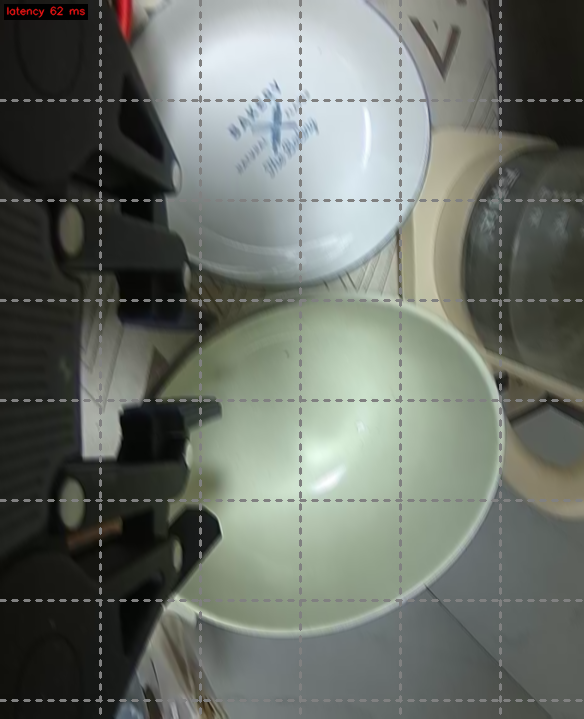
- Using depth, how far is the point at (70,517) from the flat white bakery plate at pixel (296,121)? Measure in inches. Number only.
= 9.7
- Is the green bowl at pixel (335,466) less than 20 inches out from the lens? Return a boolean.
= True
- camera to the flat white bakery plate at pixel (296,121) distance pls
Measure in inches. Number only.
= 9.7
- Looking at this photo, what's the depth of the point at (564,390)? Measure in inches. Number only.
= 8.8
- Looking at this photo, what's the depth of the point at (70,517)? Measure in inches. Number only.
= 2.4
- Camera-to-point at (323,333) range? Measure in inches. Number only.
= 7.8
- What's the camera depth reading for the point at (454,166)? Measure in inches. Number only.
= 10.6
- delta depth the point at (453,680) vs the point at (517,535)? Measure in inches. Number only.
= 3.8
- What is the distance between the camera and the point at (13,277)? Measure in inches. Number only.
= 2.0
